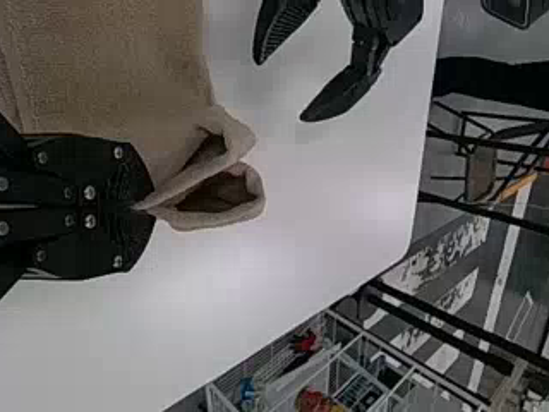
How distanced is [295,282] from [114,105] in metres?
0.364

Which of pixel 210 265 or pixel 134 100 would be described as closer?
pixel 134 100

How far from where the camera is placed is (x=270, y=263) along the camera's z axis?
20.55 inches

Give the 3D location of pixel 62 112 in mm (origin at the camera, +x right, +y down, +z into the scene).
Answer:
(-171, -75, 300)

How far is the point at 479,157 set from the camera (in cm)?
206.6

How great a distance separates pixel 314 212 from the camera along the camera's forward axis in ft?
1.835

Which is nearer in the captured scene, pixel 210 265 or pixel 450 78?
pixel 210 265

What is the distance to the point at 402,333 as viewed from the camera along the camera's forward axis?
10.017 feet

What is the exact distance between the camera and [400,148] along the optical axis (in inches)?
26.70

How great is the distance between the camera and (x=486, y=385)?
595.3cm

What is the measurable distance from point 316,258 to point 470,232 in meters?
3.415

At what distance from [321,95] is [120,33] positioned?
0.199m

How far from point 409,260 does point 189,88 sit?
2629mm

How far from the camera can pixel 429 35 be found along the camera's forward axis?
640mm

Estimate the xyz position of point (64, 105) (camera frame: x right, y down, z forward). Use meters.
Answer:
(-0.168, -0.081, 0.299)

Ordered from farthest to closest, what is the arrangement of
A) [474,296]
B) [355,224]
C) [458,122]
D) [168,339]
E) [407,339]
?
[474,296], [407,339], [458,122], [355,224], [168,339]

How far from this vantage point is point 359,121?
0.573 metres

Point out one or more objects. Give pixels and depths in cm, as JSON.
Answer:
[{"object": "towel", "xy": [107, 69], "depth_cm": 30.8}]
